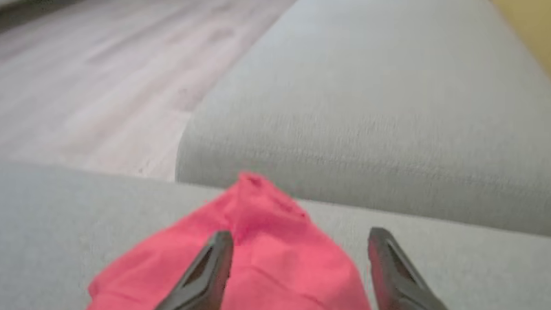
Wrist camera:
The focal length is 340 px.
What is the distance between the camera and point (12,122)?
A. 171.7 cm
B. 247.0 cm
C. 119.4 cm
C
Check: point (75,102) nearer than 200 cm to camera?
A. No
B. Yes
B
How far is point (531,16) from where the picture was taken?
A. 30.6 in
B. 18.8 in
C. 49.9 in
A
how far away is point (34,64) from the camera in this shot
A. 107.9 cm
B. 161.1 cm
B
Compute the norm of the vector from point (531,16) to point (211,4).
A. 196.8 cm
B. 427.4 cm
A
